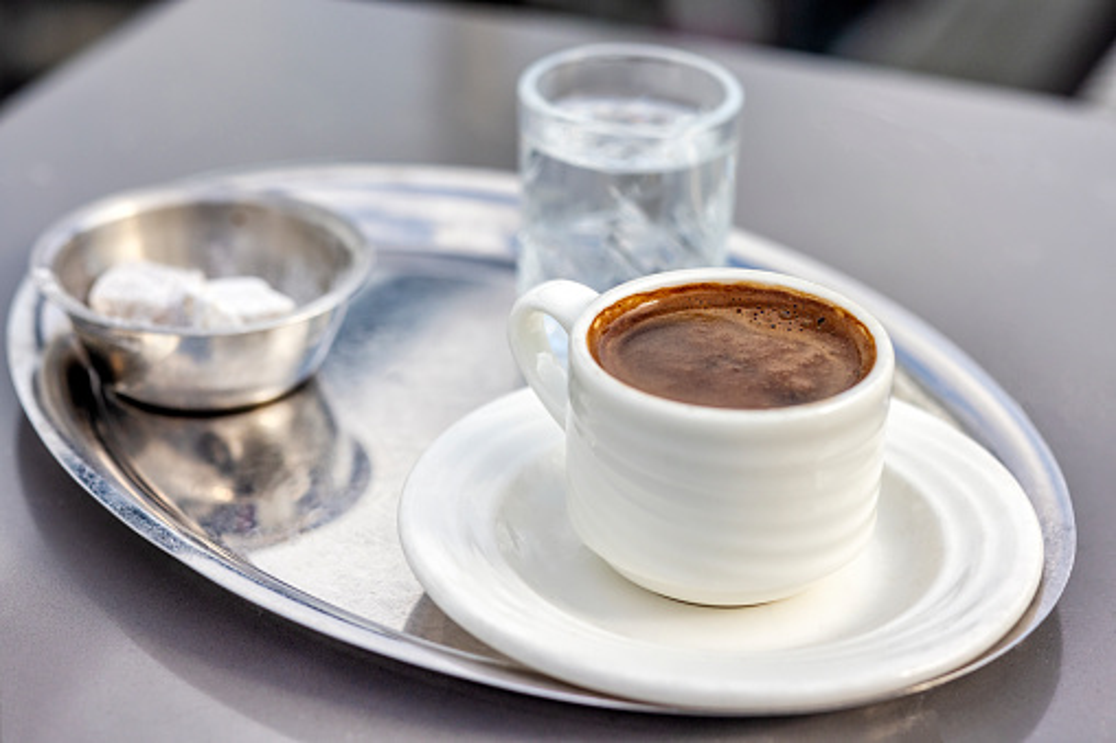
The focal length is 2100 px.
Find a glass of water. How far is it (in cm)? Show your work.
Location: (625, 163)
Endpoints: (573, 279), (678, 51)
Size in pixels = √((678 - 573)² + (279 - 51)²) = 251 px
Physical size ≈ 6.5 cm
Depth = focal length × physical size / size in pixels = 2100 × 6.5 / 251 = 54.4 cm
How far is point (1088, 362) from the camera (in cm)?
53.9
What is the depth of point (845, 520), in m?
0.414
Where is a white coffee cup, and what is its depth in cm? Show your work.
Location: (707, 456)
Endpoints: (514, 351), (869, 535)
Size in pixels = √((869 - 514)² + (535 - 351)²) = 400 px
Physical size ≈ 7.8 cm
Depth = focal length × physical size / size in pixels = 2100 × 7.8 / 400 = 41.0 cm
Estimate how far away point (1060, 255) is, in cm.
60.2
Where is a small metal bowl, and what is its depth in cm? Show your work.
Location: (215, 250)
Endpoints: (40, 290), (356, 290)
Size in pixels = 356 - 40 = 316 px
Physical size ≈ 8.1 cm
Depth = focal length × physical size / size in pixels = 2100 × 8.1 / 316 = 53.8 cm
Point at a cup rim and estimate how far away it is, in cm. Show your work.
Location: (711, 413)
Endpoints: (571, 347), (893, 358)
Size in pixels = √((893 - 571)² + (358 - 347)²) = 322 px
Physical size ≈ 6.3 cm
Depth = focal length × physical size / size in pixels = 2100 × 6.3 / 322 = 41.1 cm
